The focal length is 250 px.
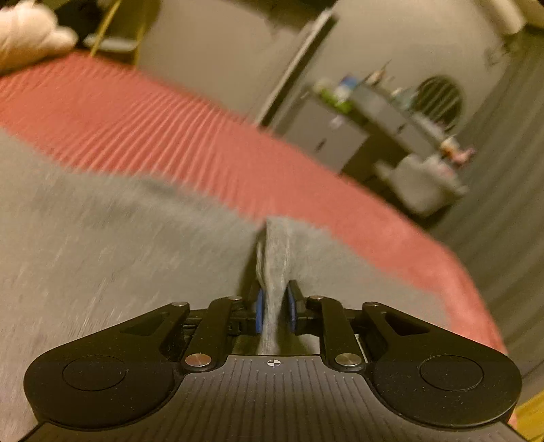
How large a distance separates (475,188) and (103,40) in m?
2.661

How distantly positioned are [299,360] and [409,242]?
0.542 meters

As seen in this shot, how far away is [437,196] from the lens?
125.3 centimetres

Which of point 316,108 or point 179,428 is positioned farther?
point 316,108

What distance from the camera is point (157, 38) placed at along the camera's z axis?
1311mm

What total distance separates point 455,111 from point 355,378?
2170mm

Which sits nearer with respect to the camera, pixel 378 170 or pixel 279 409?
pixel 279 409

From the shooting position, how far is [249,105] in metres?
1.668

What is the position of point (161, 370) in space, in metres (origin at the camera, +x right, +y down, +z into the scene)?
(-0.030, 0.038, 0.052)

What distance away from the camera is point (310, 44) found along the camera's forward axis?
3.946ft

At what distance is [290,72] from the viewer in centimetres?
129.6

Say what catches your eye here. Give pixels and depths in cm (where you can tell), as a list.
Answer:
- dresser [343, 136]: 136.6 cm
- grey pants [275, 265]

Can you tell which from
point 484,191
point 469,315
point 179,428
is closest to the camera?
point 179,428

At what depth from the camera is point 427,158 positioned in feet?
4.230

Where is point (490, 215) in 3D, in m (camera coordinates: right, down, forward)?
(1.274, -0.056, 1.095)

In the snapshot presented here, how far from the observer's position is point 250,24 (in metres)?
1.310

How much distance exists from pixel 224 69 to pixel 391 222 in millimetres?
1595

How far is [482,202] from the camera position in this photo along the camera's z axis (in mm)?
1176
